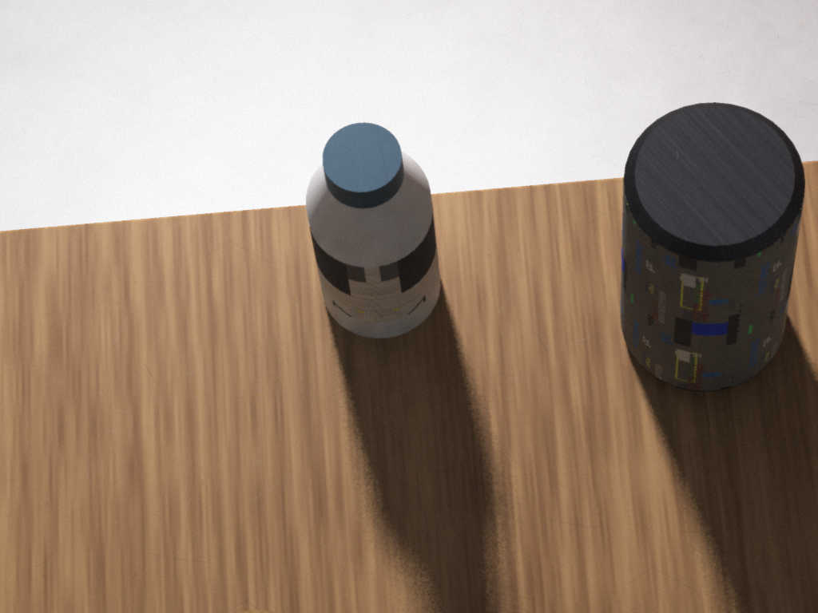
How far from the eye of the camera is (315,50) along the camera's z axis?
7.388 ft

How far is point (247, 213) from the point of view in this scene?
3.755ft

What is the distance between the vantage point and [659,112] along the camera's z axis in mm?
2207

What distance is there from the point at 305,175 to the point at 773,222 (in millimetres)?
1231

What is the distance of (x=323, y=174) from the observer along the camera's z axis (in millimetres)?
1048

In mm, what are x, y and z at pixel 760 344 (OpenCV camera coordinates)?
(136, 15, 1068)

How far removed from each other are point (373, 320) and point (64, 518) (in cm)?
14.6

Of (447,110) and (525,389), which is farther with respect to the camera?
(447,110)

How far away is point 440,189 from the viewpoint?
7.178 feet

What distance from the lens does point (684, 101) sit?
221.0cm

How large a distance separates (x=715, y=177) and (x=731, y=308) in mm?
55

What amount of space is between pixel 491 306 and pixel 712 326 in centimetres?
11.4

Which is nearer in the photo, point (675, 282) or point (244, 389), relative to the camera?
point (675, 282)

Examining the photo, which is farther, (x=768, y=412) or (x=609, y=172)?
(x=609, y=172)

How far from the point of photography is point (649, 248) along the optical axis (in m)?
1.00

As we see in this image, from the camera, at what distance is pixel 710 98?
2.21m

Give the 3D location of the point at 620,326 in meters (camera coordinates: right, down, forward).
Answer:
(0.085, 0.008, 1.112)
